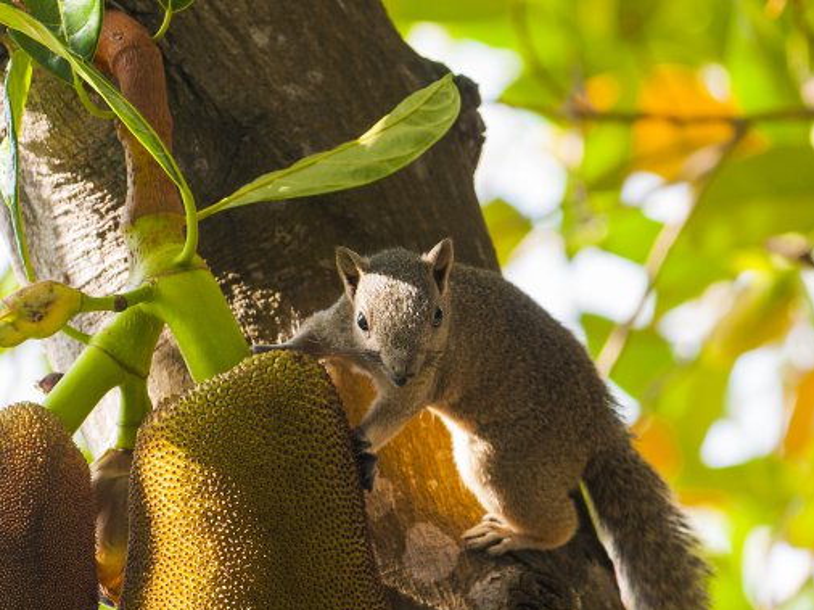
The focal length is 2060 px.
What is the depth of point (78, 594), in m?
0.970
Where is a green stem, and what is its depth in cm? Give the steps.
Position in the image: (105, 366)
Edge pixels: (57, 416), (155, 316)
Span in the image = √((155 − 57)² + (416 − 316)²) = 140 px
Physical span ≈ 7.0 cm
Distance from the camera = focal length × physical span ÷ span in the image = 2060 × 7.0 ÷ 140 = 103.0 cm
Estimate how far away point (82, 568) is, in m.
0.977
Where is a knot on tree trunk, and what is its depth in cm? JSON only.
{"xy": [528, 604], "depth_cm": 106.5}
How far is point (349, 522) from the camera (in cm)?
95.9
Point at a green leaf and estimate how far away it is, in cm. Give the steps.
Position in the image: (359, 152)
Edge pixels: (198, 216), (459, 103)
Span in the image = √((459 − 198)² + (216 − 103)²) = 284 px
Physical span ≈ 14.0 cm
Distance from the camera = focal length × physical span ÷ span in the image = 2060 × 14.0 ÷ 284 = 101.5 cm
